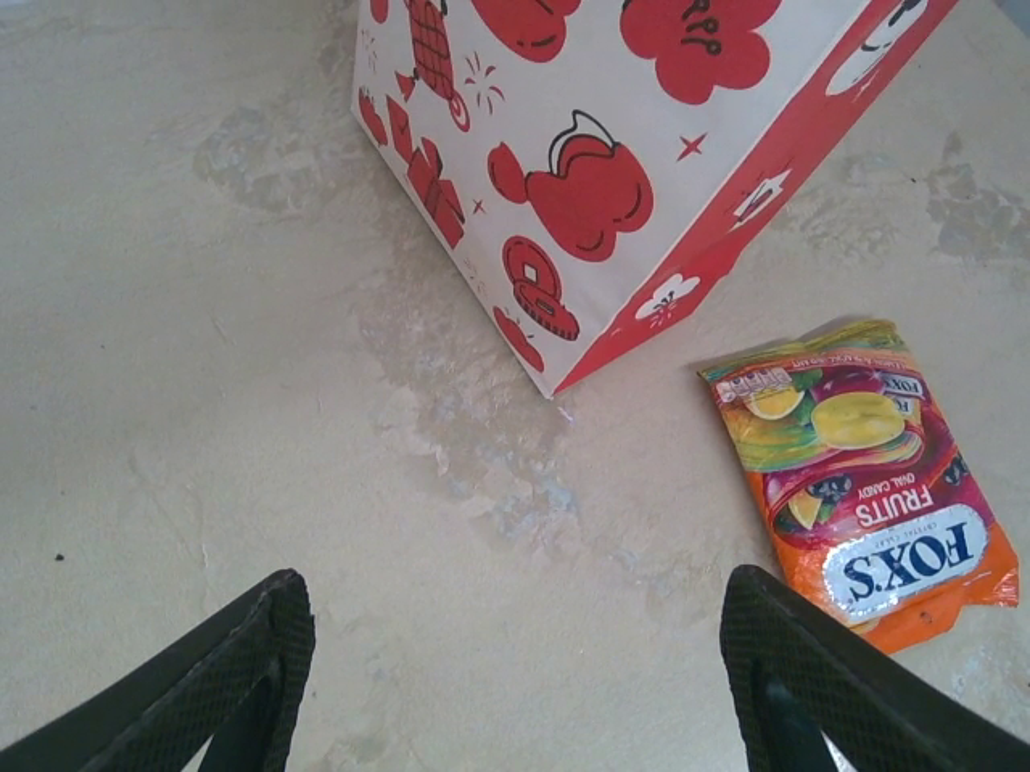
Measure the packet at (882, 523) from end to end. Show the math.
Actual span: about 16.4 cm
Opposite edges: (806, 340), (929, 636)
Span in the image = sqrt((929 - 806)^2 + (636 - 340)^2) = 321 px
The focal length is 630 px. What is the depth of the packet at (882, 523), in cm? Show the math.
Depth = focal length * actual span / span in the image = 630 * 16.4 / 321 = 32.2 cm
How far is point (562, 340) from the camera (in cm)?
28.3
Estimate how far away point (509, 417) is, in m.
0.328
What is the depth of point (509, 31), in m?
0.208
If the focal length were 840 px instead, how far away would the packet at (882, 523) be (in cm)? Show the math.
Depth = focal length * actual span / span in the image = 840 * 16.4 / 321 = 42.9 cm
